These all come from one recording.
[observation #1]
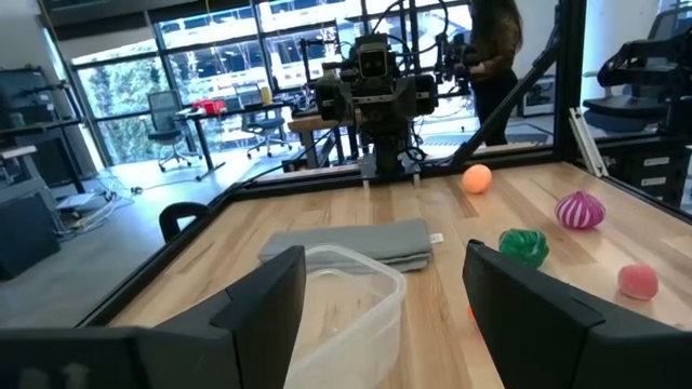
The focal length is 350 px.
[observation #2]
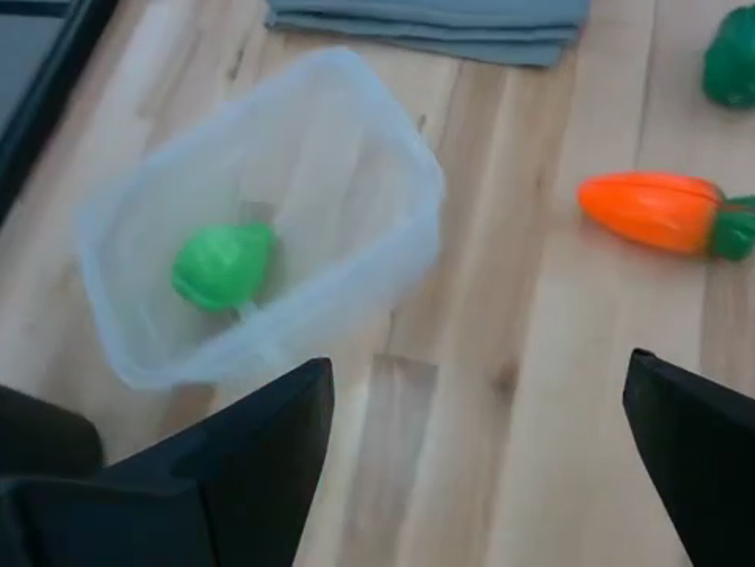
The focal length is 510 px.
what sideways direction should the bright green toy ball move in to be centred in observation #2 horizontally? right
